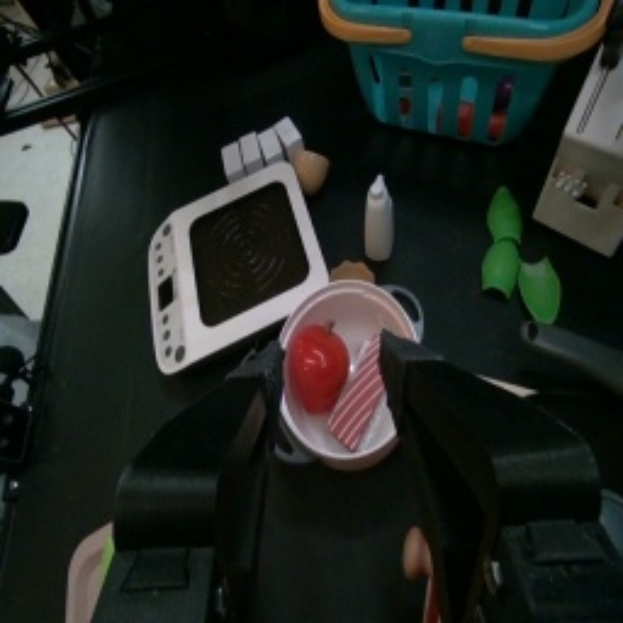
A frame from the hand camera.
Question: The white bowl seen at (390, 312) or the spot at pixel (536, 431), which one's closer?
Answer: spot at pixel (536, 431)

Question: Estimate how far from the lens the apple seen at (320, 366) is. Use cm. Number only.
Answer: 30.7

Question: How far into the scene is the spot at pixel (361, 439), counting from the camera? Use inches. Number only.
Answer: 11.7

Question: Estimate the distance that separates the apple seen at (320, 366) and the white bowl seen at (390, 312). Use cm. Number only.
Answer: 6.7

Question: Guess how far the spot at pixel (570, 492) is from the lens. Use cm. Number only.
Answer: 7.1

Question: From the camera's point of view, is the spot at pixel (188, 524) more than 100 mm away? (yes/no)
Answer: no

